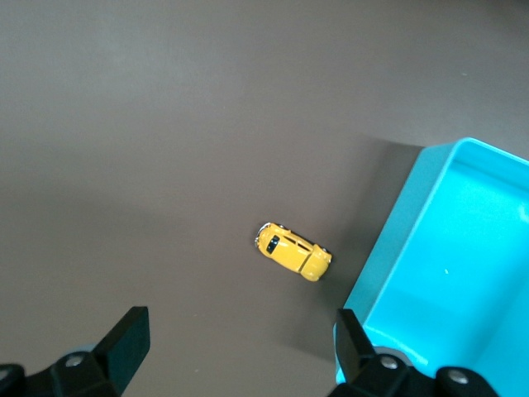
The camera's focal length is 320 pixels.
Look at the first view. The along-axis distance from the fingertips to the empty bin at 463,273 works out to 27.2 cm.
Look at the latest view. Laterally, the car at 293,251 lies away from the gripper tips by 4.9 cm to the right.
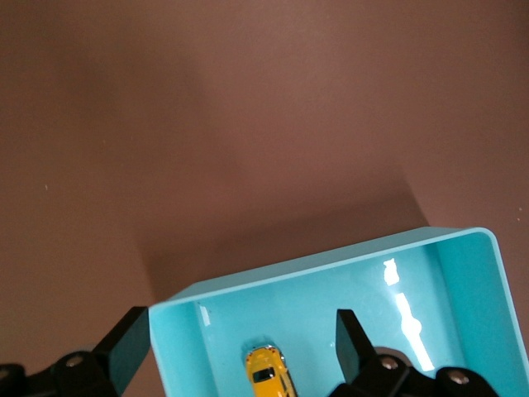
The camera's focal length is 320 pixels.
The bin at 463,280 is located 27.4 cm from the end effector's fingertips.
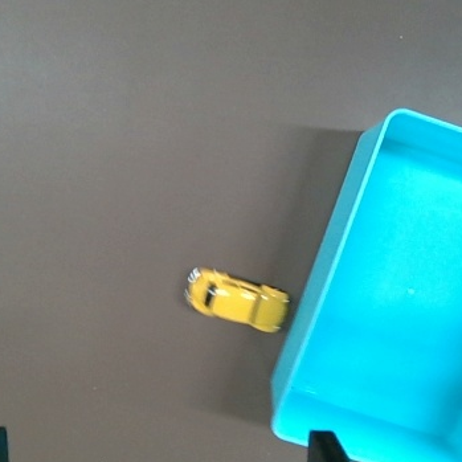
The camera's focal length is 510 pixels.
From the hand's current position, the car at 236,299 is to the right.
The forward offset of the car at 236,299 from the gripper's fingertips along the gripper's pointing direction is 37.6 cm.
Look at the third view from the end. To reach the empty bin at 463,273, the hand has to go right.
